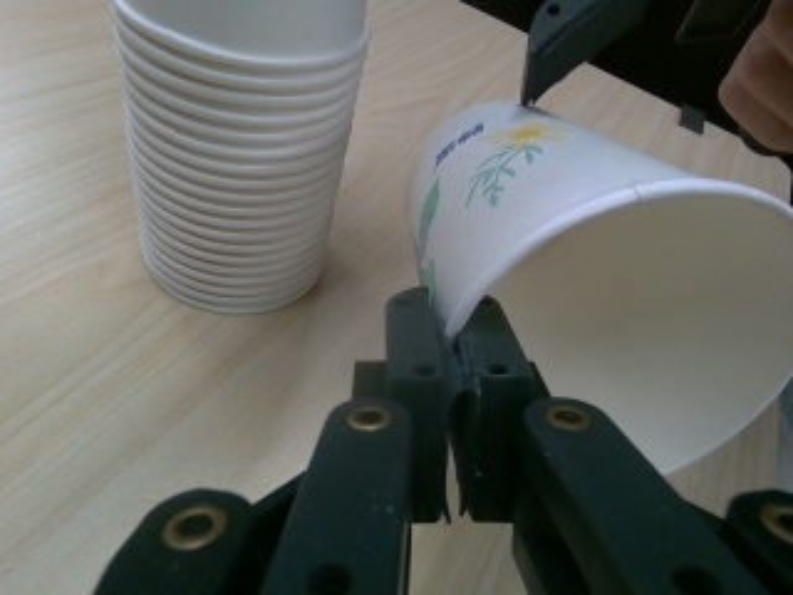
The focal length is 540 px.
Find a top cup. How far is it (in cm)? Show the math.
Pixel: (296, 30)
Edge pixels: (149, 33), (365, 33)
Span in pixels = 365 - 149 = 216 px
Physical span ≈ 5.7 cm
Distance = focal length * physical span / span in pixels = 540 * 5.7 / 216 = 14.2 cm
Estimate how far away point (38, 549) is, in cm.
13.9
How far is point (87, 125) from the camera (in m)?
0.26
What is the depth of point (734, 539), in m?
0.06
